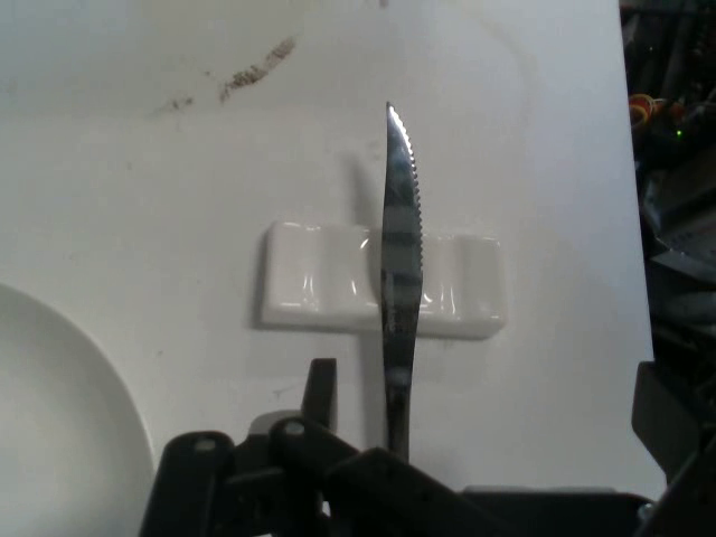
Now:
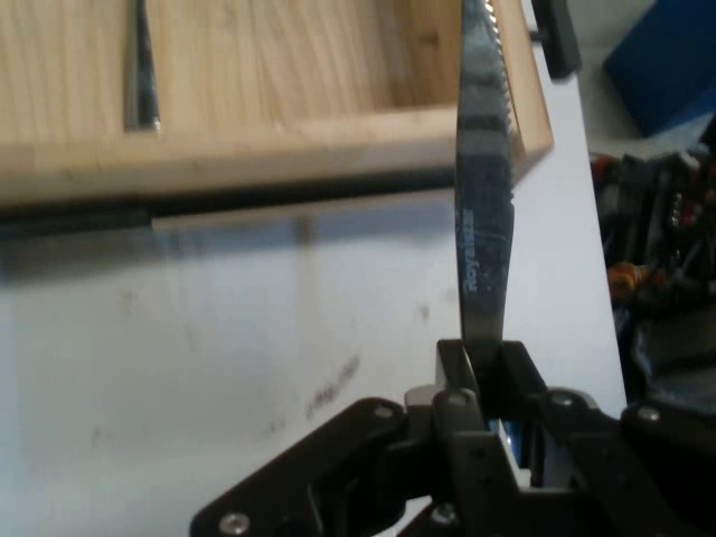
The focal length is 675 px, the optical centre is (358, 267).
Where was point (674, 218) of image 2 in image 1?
[698, 51]
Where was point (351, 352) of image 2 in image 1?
[288, 36]
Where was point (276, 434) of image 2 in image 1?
[180, 113]
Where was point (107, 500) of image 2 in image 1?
out of view
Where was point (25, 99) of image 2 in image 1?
out of view
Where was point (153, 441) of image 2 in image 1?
[19, 100]
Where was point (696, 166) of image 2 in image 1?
out of view
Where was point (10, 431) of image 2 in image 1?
out of view
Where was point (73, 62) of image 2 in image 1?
out of view
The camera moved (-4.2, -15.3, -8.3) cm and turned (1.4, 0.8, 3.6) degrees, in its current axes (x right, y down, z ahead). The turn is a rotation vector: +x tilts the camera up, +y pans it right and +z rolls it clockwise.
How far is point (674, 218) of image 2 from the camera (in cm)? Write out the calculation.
Same point in image 1: (698, 51)
Lens distortion: small
Corrected for the turn = (698, 51) rotated by (-1.4, -0.8, -3.6) degrees = (670, 50)
Parallax in y = 50 - 218 = -168 px
Pixels from centre = 50 - 267 = -217 px
Depth = (focal length × move down - pixels from centre × move ahead) / parallax = (675 × (-15.3) - (-217) × (-8.3)) / (-168) = (-10327.5 - 1801.1) / (-168) = -12128.6 / (-168) = 72.2 cm
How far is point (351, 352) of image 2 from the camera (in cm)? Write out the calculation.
Same point in image 1: (288, 36)
Lens distortion: small
Corrected for the turn = (288, 36) rotated by (-1.4, -0.8, -3.6) degrees = (265, 59)
Parallax in y = 59 - 352 = -293 px
Pixels from centre = 59 - 267 = -208 px
Depth = (focal length × move down - pixels from centre × move ahead) / parallax = (675 × (-15.3) - (-208) × (-8.3)) / (-293) = (-10327.5 - 1726.4) / (-293) = -12053.9 / (-293) = 41.1 cm
